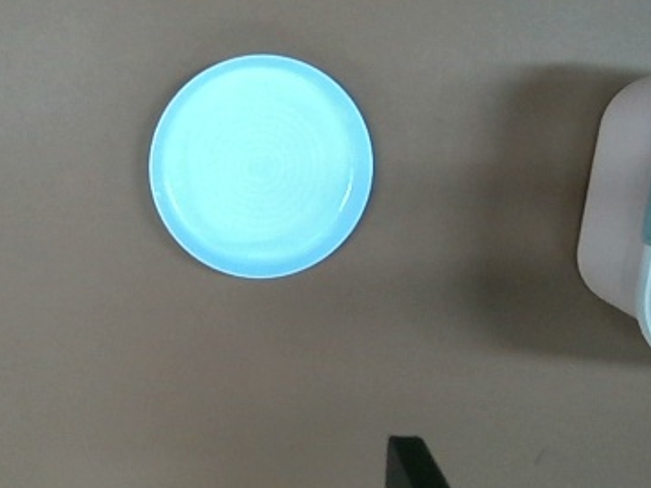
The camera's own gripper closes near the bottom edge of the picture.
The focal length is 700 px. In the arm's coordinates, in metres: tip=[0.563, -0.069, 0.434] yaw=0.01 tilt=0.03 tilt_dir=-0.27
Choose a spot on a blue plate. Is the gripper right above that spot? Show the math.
Blue plate: at (260, 149)
Where the gripper would land: (196, 236)
Offset right in the image ≈ 0.056 m
Offset up in the image ≈ 0.072 m
Image right, in the arm's axes = (cos(yaw), sin(yaw)) = (cos(0.01), sin(0.01)) = (1.000, 0.010)
Image up, in the arm's axes = (-sin(yaw), cos(yaw)) = (-0.010, 1.000)
Move = offset right · image right + offset up · image up = 0.056 · (1.000, 0.010) + 0.072 · (-0.010, 1.000) = (0.055, 0.073) m
Goal = tip + move = (0.563, -0.069) + (0.055, 0.073) = (0.618, 0.004) m
Length of the move = √(0.055² + 0.073²) = 0.091 m
Lined up (within 0.02 m)? 0.091 ≥ 0.02, so no
